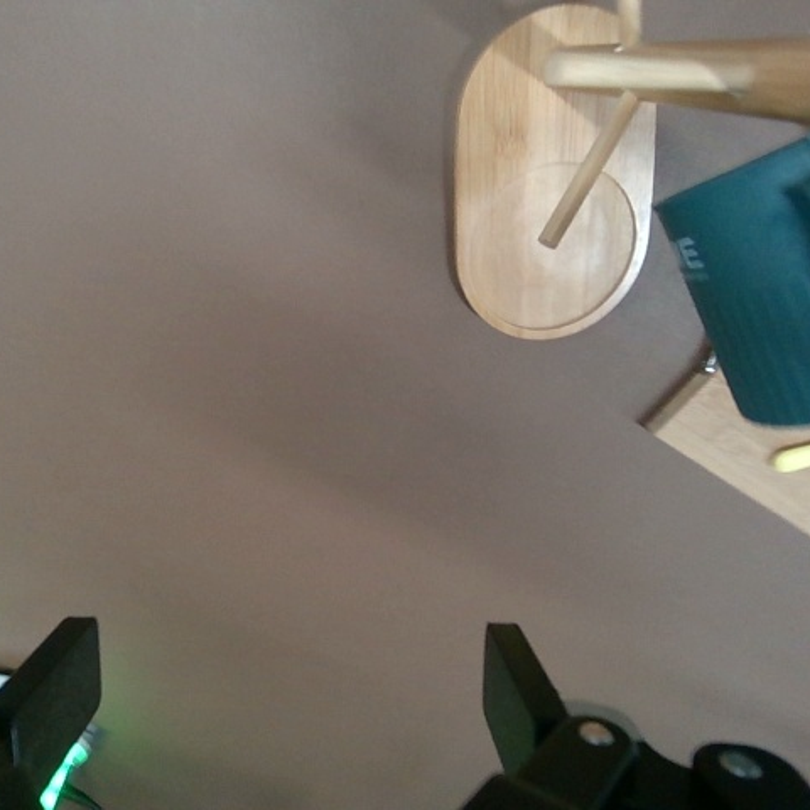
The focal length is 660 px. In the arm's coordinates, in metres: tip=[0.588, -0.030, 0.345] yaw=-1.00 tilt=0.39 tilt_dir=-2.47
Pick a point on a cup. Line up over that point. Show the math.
Cup: at (777, 287)
Where the gripper would land: (297, 276)
Error right in the picture ≈ 0.164 m
Error up in the picture ≈ 0.066 m
Picture right, in the arm's axes = (cos(yaw), sin(yaw)) = (cos(-1.00), sin(-1.00)) = (0.540, -0.841)
Picture up, in the arm's axes = (-sin(yaw), cos(yaw)) = (0.841, 0.540)
Move = error right * picture right + error up * picture up = 0.164 * (0.540, -0.841) + 0.066 * (0.841, 0.540) = (0.144, -0.102) m
Target = tip + move = (0.588, -0.030) + (0.144, -0.102) = (0.732, -0.132) m
Length of the move = sqrt(0.144^2 + (-0.102)^2) = 0.176 m
Lined up before the move (within 0.02 m)? 0.176 >= 0.02, so no
